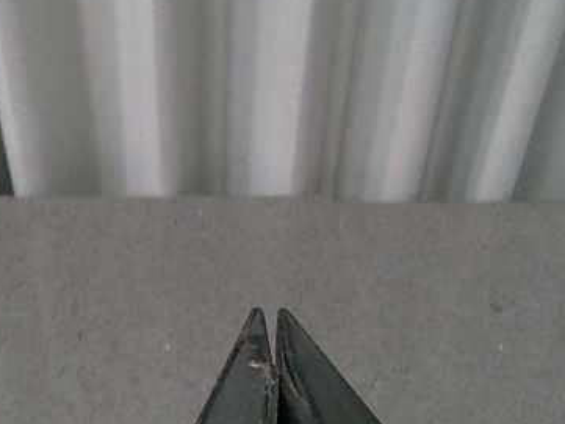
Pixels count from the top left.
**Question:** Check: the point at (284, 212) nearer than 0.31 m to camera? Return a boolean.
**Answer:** False

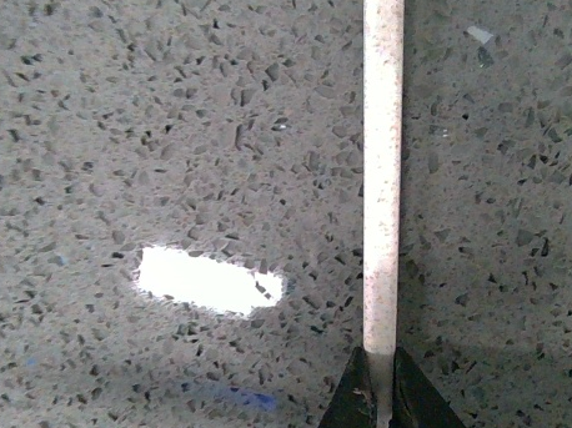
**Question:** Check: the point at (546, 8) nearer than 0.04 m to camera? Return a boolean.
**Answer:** False

